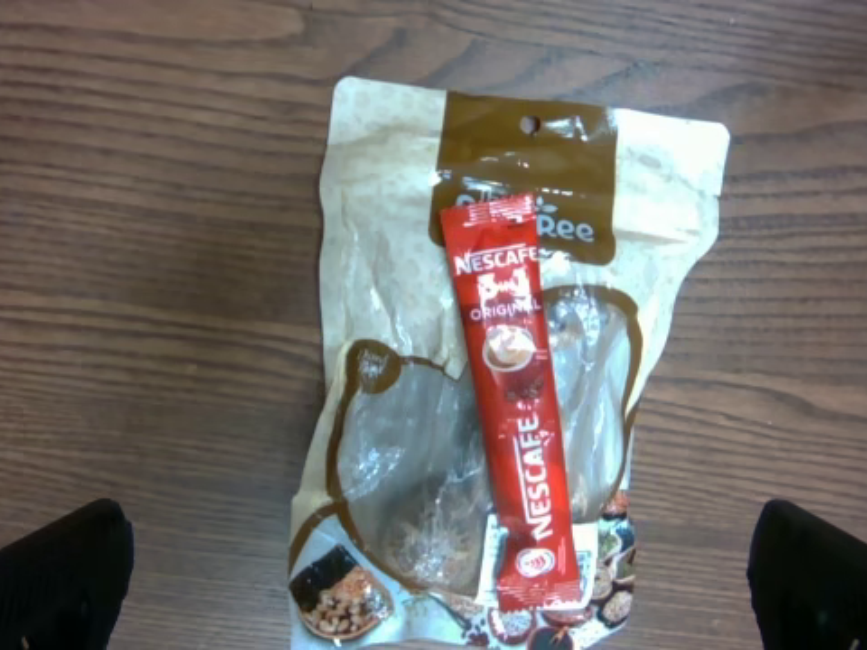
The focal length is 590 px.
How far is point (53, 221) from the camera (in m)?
0.232
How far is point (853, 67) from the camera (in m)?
0.234
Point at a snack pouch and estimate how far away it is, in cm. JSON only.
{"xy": [398, 558], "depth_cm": 23.0}
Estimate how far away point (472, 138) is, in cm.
22.1
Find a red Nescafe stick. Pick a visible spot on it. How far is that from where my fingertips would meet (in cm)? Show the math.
Where the fingertips would meet: pixel (425, 534), depth ≈ 9.5 cm
Red Nescafe stick: pixel (490, 228), depth ≈ 20.6 cm
Forward = object depth - fingertip depth = 20.6 - 9.5 = 11.1 cm
Right of the fingertips ≈ 2.2 cm
Down from the fingertips ≈ -6.8 cm
Total distance = sqrt(forward^2 + right^2 + down^2) = sqrt(11.1^2 + 2.2^2 + (-6.8)^2) = 13.2 cm
